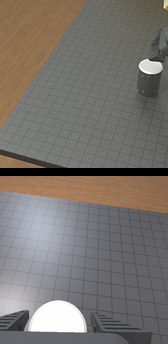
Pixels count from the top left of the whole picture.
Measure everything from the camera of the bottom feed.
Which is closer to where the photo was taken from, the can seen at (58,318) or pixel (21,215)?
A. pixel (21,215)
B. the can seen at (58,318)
B

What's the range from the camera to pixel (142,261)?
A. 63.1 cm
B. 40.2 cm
B

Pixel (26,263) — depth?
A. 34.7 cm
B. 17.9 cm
A

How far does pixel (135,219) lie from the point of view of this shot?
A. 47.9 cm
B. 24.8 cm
A

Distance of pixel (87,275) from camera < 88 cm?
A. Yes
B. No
A

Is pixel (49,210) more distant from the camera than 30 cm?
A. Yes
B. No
A

